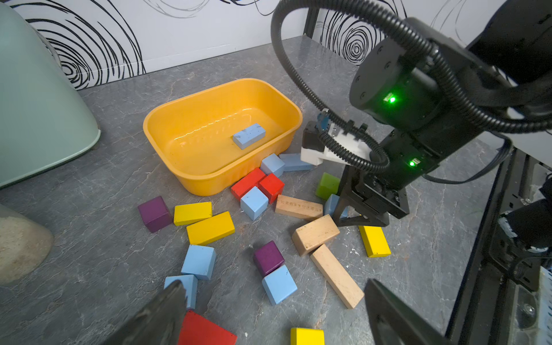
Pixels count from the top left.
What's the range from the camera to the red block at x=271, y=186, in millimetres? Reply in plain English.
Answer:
The red block at x=271, y=186 is at a depth of 302 mm.
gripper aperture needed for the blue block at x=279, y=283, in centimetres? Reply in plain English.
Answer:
The width of the blue block at x=279, y=283 is 3.4 cm.
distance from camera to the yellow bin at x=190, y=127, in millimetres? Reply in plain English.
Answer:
The depth of the yellow bin at x=190, y=127 is 368 mm.
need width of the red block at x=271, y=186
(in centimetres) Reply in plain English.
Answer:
The real-world width of the red block at x=271, y=186 is close to 3.3 cm.
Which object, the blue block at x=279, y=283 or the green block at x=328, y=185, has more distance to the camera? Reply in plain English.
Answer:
From the camera's viewpoint, the farther of the blue block at x=279, y=283 and the green block at x=328, y=185 is the green block.
